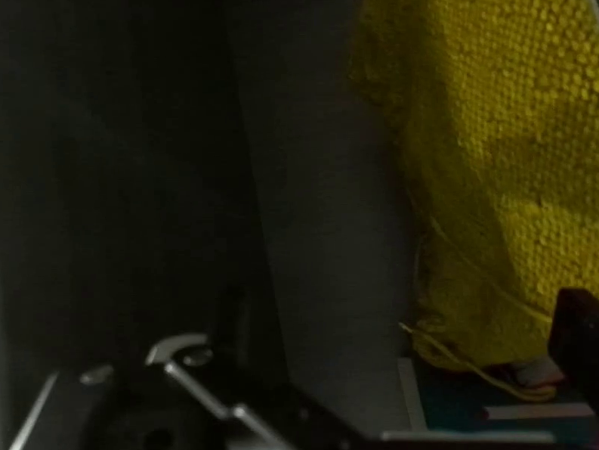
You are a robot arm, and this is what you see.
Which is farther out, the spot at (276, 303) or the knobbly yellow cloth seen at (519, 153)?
the spot at (276, 303)
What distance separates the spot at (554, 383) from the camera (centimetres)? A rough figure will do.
31 cm
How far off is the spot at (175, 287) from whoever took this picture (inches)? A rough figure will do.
10 in
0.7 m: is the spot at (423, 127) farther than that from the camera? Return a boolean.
false
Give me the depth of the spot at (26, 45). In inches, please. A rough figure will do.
7 in
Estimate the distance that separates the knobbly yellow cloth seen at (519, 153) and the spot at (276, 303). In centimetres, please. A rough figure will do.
31 cm
